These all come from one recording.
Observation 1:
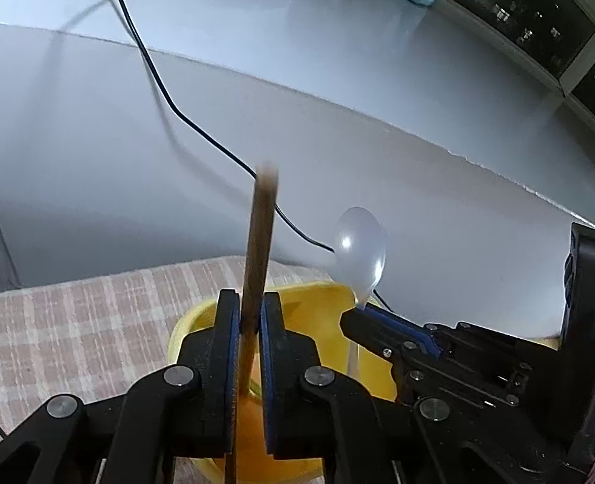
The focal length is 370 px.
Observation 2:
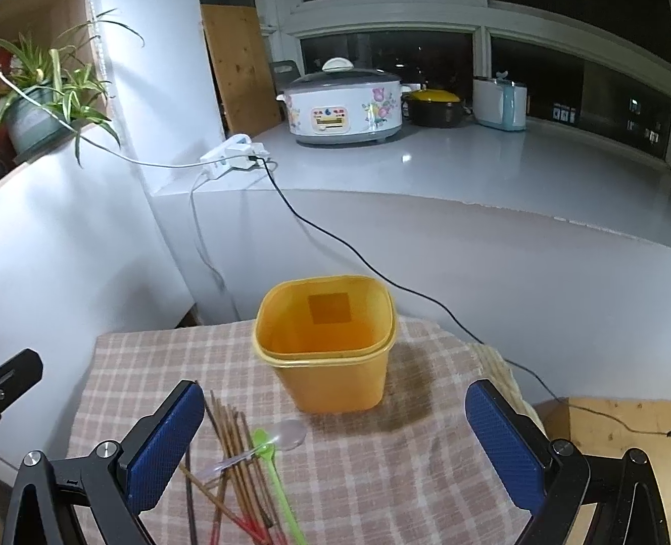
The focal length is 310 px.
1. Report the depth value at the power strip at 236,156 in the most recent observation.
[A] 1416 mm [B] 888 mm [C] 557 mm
[C]
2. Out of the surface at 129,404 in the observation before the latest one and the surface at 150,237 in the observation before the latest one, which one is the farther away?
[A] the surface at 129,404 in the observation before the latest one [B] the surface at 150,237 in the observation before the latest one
[B]
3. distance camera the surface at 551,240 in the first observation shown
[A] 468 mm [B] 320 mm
[A]
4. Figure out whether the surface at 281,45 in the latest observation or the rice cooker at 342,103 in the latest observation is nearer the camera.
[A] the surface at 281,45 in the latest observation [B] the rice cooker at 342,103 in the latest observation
[B]
